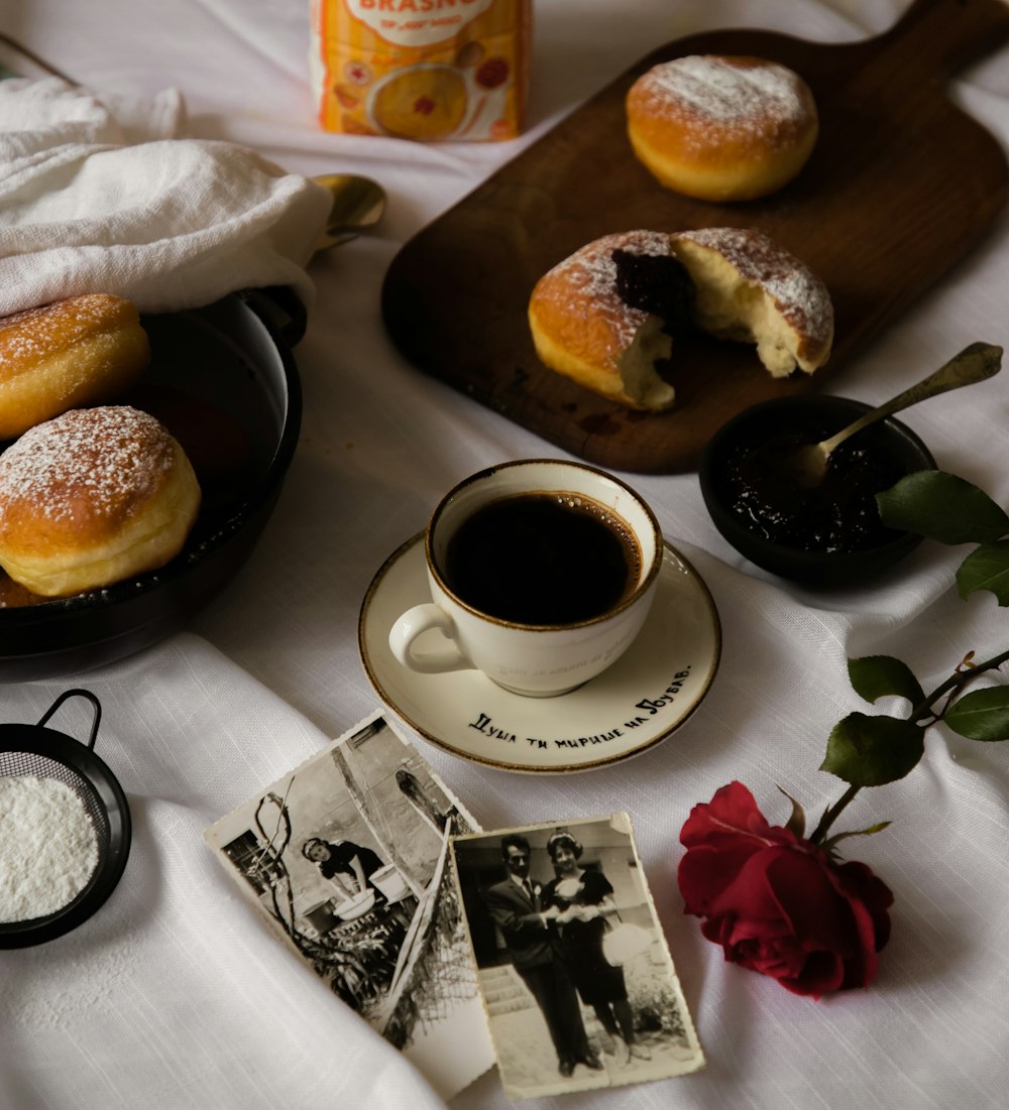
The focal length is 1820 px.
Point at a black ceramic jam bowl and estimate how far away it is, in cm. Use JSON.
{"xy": [818, 427], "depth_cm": 75.7}
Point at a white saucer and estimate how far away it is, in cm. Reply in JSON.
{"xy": [565, 717], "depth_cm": 67.5}
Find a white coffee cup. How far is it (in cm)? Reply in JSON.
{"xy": [514, 638], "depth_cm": 63.9}
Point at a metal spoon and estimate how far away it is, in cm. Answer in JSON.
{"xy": [929, 387], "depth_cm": 72.2}
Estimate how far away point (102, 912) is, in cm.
63.4
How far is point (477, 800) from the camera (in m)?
0.668
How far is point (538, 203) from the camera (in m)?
0.896
